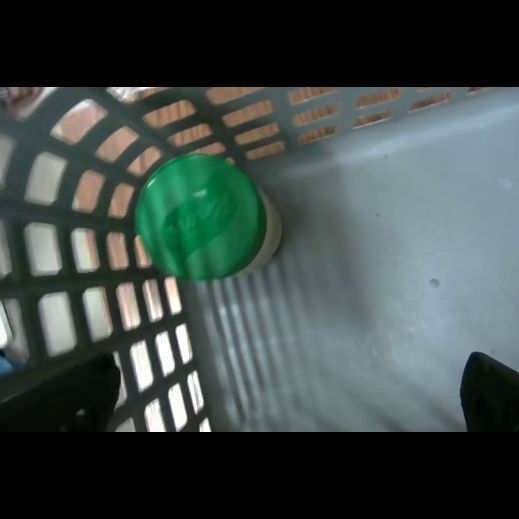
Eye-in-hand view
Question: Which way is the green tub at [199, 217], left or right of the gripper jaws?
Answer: Left, judging by the image.

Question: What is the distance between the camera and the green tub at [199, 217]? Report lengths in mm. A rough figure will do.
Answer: I'd estimate 158 mm.

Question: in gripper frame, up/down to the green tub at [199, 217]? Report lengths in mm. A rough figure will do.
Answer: Estimate: 22 mm up.

